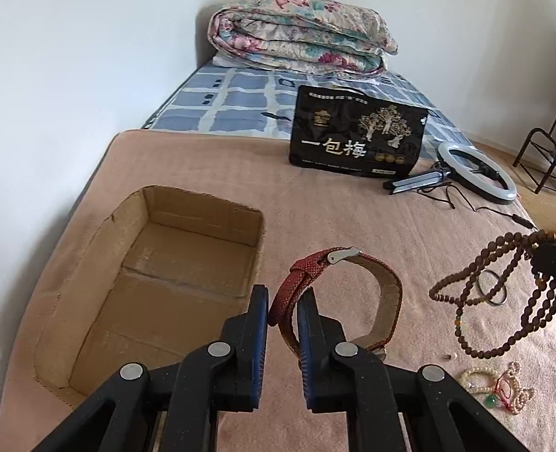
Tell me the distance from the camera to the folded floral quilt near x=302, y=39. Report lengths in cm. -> I'd say 90.8 cm.
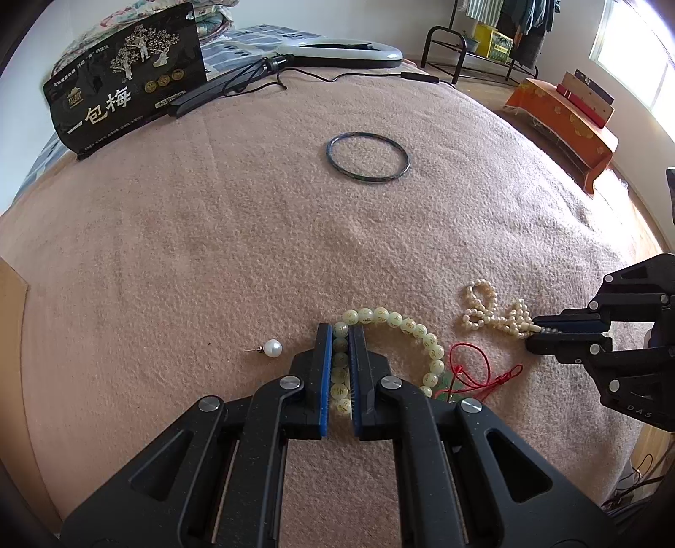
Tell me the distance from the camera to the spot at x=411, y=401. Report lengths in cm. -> I'd say 6.8 cm.
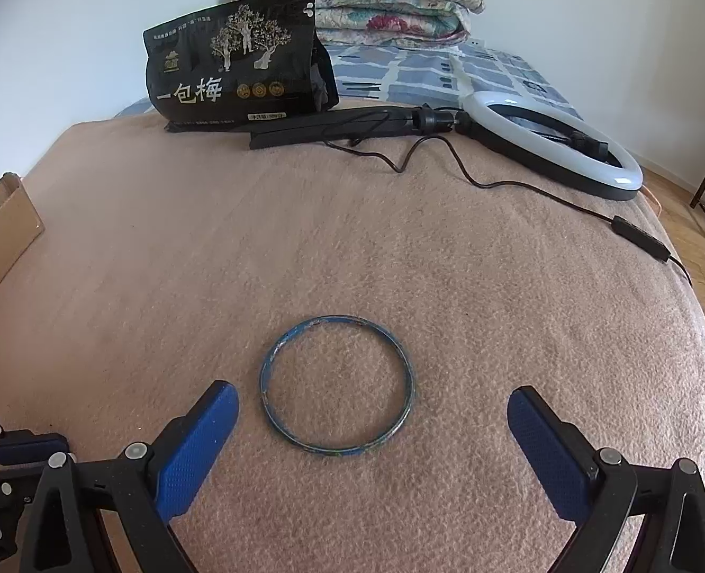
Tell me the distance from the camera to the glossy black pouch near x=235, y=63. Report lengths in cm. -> I'd say 26.4 cm.
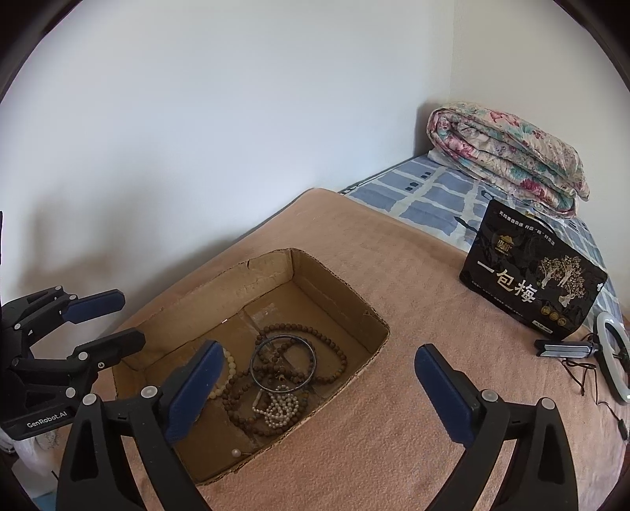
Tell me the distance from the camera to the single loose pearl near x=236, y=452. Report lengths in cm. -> I'd say 17.7 cm.
